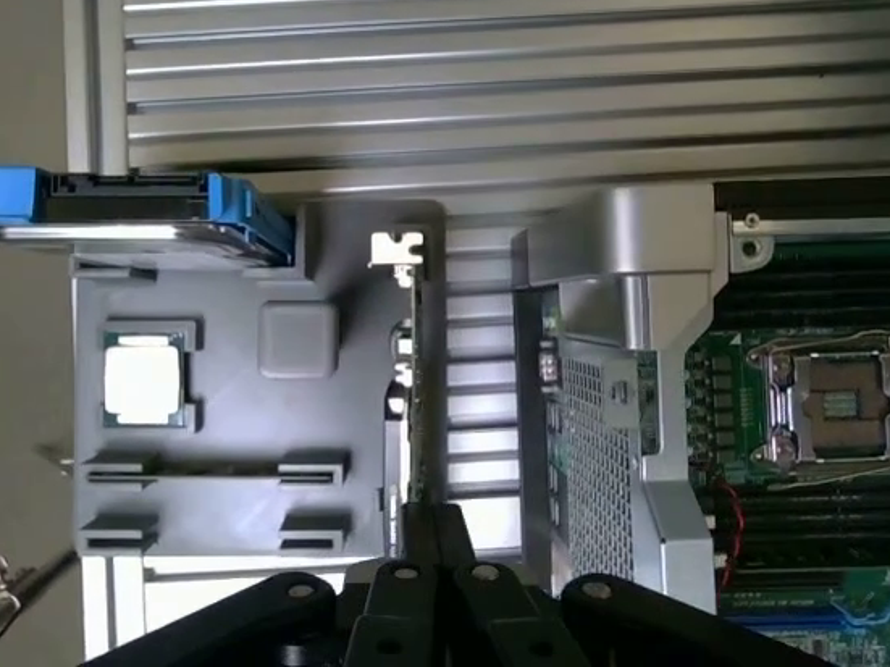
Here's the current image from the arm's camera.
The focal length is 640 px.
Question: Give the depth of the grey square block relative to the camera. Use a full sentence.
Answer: Measured from the camera, the grey square block is 232 mm away.

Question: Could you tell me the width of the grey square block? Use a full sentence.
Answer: The real width of the grey square block is roughly 29 mm.

